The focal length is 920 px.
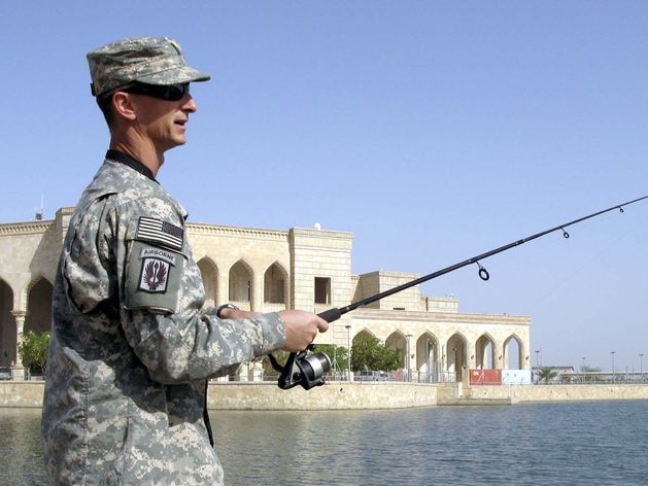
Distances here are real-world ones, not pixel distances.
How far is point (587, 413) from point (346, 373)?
42.1 ft

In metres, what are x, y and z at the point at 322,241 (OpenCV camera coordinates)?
(-0.05, -0.08, 49.47)

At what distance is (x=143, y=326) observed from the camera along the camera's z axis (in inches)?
84.7

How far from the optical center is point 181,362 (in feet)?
7.18

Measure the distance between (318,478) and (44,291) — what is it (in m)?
37.7

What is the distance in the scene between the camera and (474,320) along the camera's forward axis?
62.3 m

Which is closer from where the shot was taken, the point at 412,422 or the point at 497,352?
the point at 412,422

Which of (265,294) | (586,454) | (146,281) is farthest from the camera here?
(265,294)

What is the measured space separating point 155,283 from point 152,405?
322mm

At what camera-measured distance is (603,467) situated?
21043 millimetres

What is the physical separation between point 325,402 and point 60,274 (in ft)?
121

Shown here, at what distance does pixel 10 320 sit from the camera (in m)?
51.0

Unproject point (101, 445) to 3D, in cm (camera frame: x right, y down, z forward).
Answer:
(-54, 49, 223)

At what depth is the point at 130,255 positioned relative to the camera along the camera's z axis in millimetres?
2170

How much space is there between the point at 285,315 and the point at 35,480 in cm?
1402

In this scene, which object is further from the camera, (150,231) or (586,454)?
(586,454)

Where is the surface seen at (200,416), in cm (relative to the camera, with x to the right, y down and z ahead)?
(-32, 45, 238)

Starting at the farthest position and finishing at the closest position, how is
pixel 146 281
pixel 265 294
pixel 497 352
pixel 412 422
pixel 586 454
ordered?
pixel 497 352 > pixel 265 294 > pixel 412 422 > pixel 586 454 > pixel 146 281

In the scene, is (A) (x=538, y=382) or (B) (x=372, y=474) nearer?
(B) (x=372, y=474)

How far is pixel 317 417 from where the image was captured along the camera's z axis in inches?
1329

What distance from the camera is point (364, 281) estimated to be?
6637 cm

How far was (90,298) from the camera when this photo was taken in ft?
7.31

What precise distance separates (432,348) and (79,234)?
6247cm
